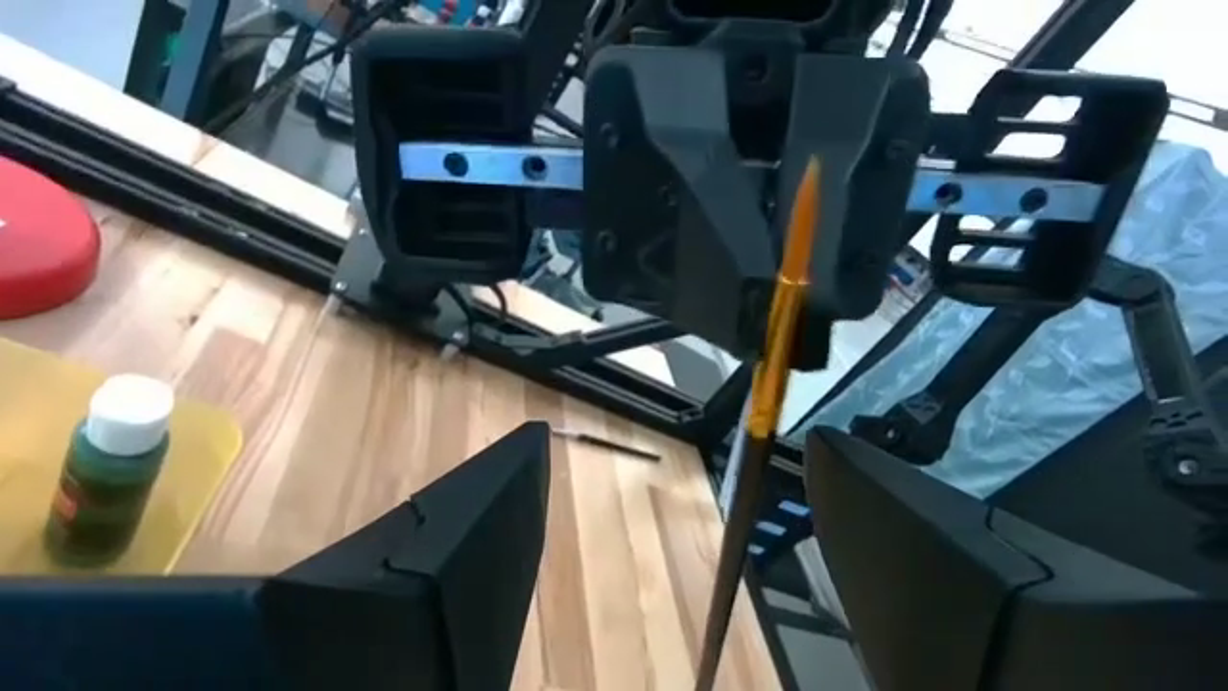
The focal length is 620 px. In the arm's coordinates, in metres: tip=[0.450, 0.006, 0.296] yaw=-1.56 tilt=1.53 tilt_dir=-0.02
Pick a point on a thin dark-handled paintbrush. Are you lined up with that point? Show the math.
Thin dark-handled paintbrush: pixel (770, 384)
Where the gripper would land if lowered straight down: (675, 458)
Gap right in the picture ≈ 0.002 m
Gap up in the picture ≈ -0.007 m (measured in the arm's xy plane; from this camera angle, the point appears above the landing spot)
Picture right, in the arm's axes = (cos(yaw), sin(yaw)) = (cos(-1.56), sin(-1.56)) = (0.011, -1.000)
Picture up, in the arm's axes = (-sin(yaw), cos(yaw)) = (1.000, 0.011)
Move = gap right × picture right + gap up × picture up = 0.002 × (0.011, -1.000) + (-0.007) × (1.000, 0.011) = (-0.007, -0.002) m
Target = tip + move = (0.450, 0.006) + (-0.007, -0.002) = (0.443, 0.004) m
Distance to move = √((-0.007)² + (-0.002)²) = 0.007 m
Lined up (within 0.02 m)? 0.007 < 0.02, so yes
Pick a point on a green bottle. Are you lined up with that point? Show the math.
Green bottle: pixel (121, 434)
Where the gripper would land if lowered straight down: (675, 458)
Gap right in the picture ≈ -0.146 m
Gap up in the picture ≈ 0.125 m
Picture right, in the arm's axes = (cos(yaw), sin(yaw)) = (cos(-1.56), sin(-1.56)) = (0.011, -1.000)
Picture up, in the arm's axes = (-sin(yaw), cos(yaw)) = (1.000, 0.011)
Move = gap right × picture right + gap up × picture up = -0.146 × (0.011, -1.000) + 0.125 × (1.000, 0.011) = (0.123, 0.147) m
Target = tip + move = (0.450, 0.006) + (0.123, 0.147) = (0.573, 0.153) m
Distance to move = √(0.123² + 0.147²) = 0.192 m
Lined up (within 0.02 m)? 0.192 ≥ 0.02, so no
